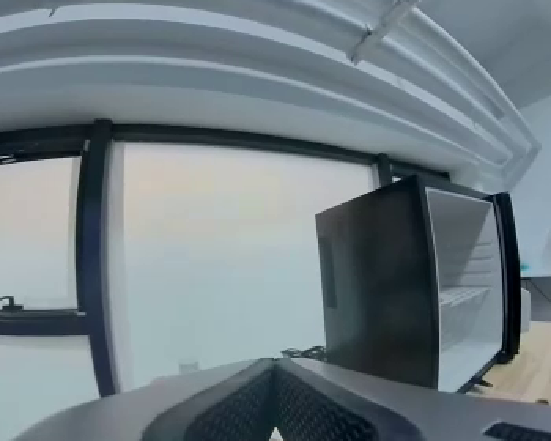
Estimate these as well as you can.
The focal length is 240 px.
Q1. How much more distant from the viewpoint is the spot at pixel x=265, y=329 than the spot at pixel x=167, y=32? Reply in plain English.
A1. That's about 29.8 cm.

Q2. What distance is the spot at pixel x=416, y=163 from the camera at? Reply in plain English.
A2. I'd say 172.4 cm.

Q3. Checking: how far is the spot at pixel x=336, y=112 from my camera right now? Reply in plain English.
A3. Roughly 112.5 cm from the viewpoint.

Q4. Of the spot at pixel x=310, y=24 and the spot at pixel x=200, y=211, which sits deeper in the scene? Reply in plain English.
A4. My answer is the spot at pixel x=200, y=211.

Q5. At what distance from the camera does the spot at pixel x=343, y=252 appear? Reply in plain English.
A5. Approximately 56.8 cm.

Q6. how far between the spot at pixel x=336, y=112 and the spot at pixel x=167, y=32
Reply in plain English.
A6. They're about 82.8 cm apart.

